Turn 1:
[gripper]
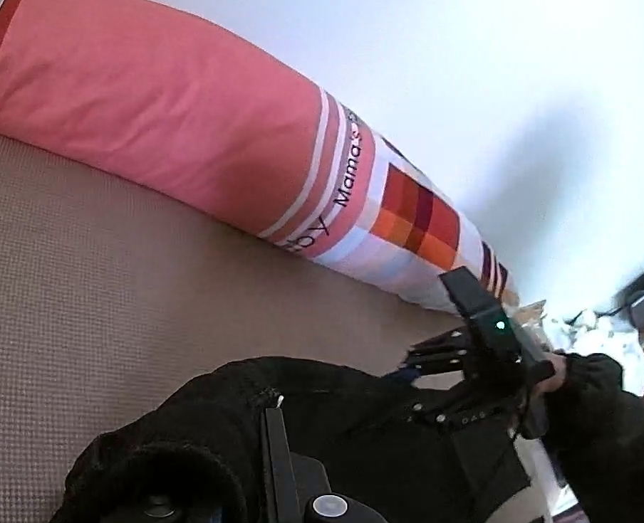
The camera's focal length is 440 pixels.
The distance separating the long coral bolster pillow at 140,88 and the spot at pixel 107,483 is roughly 30.9 centimeters.
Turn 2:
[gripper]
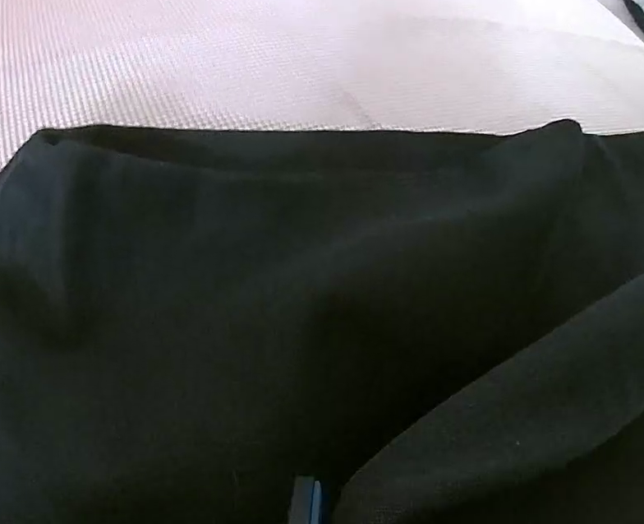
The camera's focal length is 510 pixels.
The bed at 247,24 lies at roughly 27.0 centimeters from the camera.
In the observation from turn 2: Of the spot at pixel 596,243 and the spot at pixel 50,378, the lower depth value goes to the spot at pixel 50,378.
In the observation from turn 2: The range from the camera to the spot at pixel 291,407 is 13.9 centimeters.
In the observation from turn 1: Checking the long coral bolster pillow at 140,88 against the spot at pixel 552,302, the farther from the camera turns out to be the spot at pixel 552,302.
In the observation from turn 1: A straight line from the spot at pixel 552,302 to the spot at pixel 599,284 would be 23.0 centimeters long.
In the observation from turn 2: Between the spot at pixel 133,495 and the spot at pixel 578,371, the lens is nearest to the spot at pixel 133,495.
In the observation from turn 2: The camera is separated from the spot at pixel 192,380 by 13.6 centimeters.
